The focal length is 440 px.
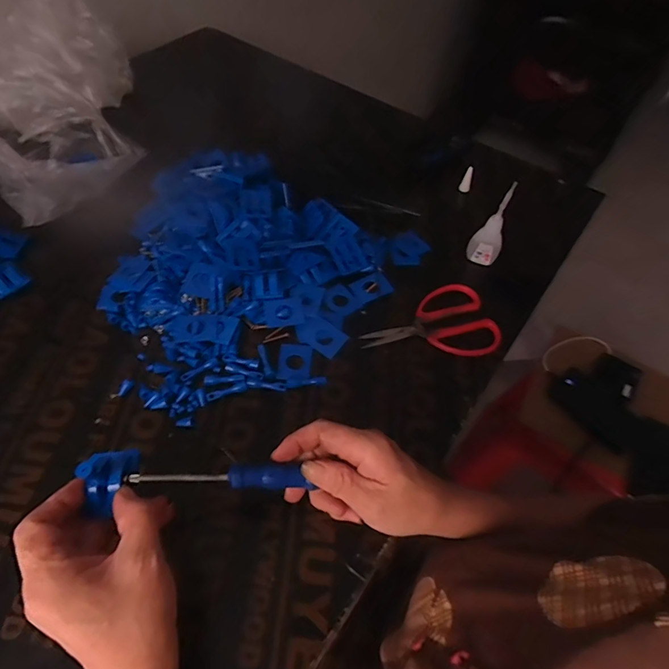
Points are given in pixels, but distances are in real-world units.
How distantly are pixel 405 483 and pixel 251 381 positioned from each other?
177 mm

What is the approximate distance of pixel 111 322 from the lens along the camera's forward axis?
0.450m

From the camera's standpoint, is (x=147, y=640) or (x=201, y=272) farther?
(x=201, y=272)

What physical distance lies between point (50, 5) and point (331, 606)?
817 mm

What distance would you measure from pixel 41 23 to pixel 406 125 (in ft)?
1.709

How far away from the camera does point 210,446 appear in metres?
0.385

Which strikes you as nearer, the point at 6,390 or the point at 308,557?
the point at 308,557

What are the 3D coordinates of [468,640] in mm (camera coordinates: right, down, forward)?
(73, 168, 242)

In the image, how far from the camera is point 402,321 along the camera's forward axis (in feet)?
1.552

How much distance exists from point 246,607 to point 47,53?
0.720 metres

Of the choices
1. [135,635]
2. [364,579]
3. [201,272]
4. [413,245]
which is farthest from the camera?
[413,245]

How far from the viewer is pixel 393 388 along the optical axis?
0.432 m

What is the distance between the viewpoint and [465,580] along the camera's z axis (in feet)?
0.927

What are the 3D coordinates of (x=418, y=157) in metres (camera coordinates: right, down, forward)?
(0.125, -0.262, 0.654)

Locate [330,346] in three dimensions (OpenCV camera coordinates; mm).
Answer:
(-4, 12, 447)

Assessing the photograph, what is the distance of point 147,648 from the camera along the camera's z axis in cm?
24.4

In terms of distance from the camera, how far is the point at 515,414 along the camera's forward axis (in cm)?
78.9

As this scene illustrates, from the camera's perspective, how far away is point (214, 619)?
31.4 cm

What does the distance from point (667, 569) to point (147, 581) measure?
28.0cm

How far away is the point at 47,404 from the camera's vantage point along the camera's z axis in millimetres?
401

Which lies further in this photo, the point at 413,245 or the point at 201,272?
the point at 413,245

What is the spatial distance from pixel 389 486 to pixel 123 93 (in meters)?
0.695

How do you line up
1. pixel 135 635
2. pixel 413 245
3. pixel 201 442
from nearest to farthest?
pixel 135 635 < pixel 201 442 < pixel 413 245
